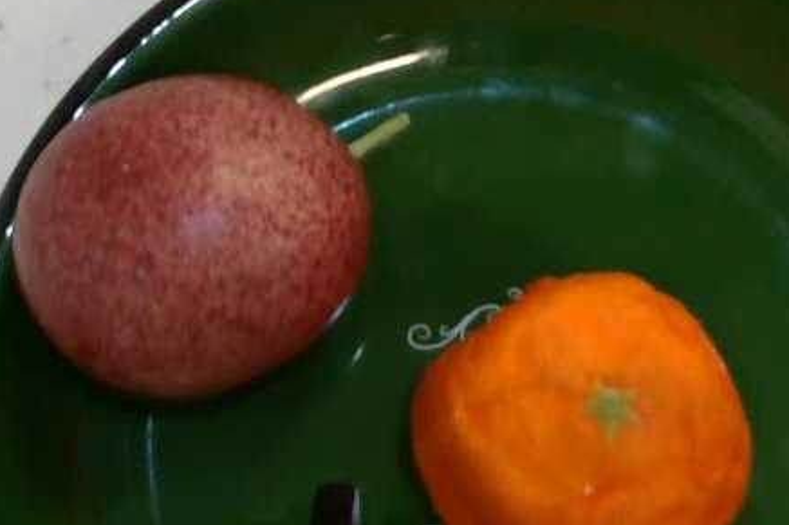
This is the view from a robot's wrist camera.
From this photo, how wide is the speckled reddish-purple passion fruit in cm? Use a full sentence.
Width-wise, the speckled reddish-purple passion fruit comes in at 6.6 cm.

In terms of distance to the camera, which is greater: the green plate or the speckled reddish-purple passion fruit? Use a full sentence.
Of the green plate and the speckled reddish-purple passion fruit, the one farther from the camera is the green plate.

